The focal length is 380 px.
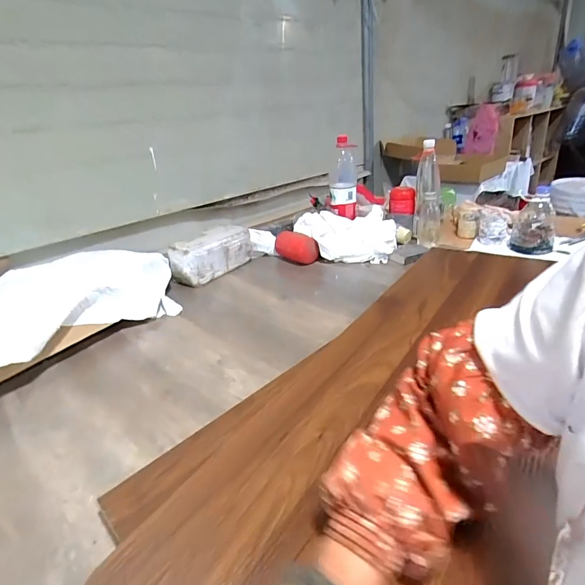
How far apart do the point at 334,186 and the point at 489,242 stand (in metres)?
0.48

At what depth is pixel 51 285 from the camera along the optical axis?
0.83 m

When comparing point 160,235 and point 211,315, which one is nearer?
point 211,315

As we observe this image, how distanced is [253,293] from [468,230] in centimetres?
67.0

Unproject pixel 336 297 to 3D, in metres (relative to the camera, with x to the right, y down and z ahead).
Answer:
(0.103, 0.012, 0.879)

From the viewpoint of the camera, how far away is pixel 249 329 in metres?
0.79

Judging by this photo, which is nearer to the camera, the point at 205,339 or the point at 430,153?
the point at 205,339

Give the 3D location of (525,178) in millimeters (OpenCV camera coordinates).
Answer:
(1282, -629, 2087)

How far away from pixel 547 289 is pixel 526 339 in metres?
0.03

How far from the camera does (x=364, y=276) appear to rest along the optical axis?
977 millimetres

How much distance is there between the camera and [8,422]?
0.58m

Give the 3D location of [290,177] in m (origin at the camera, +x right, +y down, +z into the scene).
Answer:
(-0.009, -0.546, 1.805)

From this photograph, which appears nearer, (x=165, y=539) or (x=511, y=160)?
(x=165, y=539)

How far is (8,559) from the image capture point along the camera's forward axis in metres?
0.40

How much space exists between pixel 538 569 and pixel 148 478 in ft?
1.28

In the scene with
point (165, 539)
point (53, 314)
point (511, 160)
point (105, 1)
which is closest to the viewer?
point (165, 539)

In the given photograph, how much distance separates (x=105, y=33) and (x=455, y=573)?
1.29 meters

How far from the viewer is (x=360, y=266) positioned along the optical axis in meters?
1.04

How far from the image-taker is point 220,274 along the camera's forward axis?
1.03 meters

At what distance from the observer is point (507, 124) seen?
229.1 cm

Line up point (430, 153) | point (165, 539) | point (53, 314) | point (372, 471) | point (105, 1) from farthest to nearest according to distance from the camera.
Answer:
point (430, 153) → point (105, 1) → point (53, 314) → point (165, 539) → point (372, 471)

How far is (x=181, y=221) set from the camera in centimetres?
130.4

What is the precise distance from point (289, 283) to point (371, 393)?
52.1cm
